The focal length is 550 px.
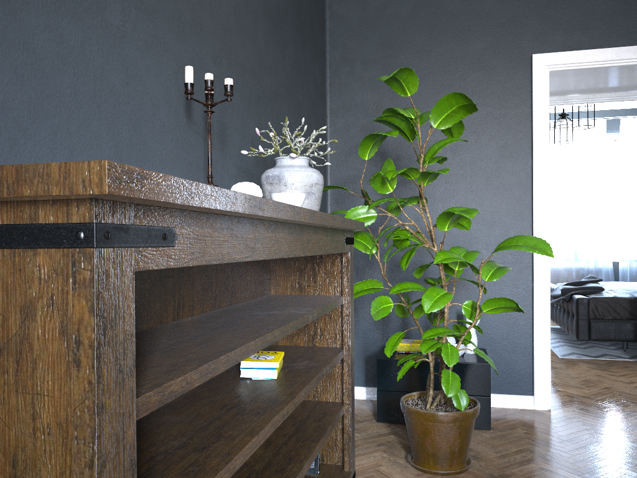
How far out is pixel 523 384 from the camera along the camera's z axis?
11.8ft

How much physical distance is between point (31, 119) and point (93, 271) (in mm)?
645

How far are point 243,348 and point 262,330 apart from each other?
22 cm

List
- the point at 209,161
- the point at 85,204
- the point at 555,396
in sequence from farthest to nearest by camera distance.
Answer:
the point at 555,396
the point at 209,161
the point at 85,204

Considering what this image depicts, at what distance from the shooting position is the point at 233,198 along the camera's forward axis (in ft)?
3.23

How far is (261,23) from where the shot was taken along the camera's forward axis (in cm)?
256

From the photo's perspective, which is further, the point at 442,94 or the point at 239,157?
the point at 442,94

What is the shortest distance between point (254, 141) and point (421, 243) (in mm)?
913

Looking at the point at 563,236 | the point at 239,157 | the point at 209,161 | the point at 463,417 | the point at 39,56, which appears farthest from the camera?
the point at 563,236

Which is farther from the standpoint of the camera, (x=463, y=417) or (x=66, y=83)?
(x=463, y=417)

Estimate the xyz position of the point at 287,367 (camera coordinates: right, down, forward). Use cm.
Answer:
(-12, 45, 206)

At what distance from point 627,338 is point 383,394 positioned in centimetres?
299

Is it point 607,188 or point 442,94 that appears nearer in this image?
point 442,94

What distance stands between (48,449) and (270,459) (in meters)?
1.21

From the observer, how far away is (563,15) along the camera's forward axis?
3.52 m

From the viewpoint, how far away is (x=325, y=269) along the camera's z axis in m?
2.46

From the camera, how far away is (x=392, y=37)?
12.4 feet

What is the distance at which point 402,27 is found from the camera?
12.3 feet

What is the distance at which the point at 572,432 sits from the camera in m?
3.10

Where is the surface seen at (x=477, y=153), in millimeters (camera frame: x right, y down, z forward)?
(1051, -624, 3649)

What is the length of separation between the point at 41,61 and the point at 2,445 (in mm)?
823

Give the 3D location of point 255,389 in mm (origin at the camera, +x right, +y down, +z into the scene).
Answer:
(-200, 448, 1749)

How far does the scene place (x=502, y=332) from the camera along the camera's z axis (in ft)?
11.9
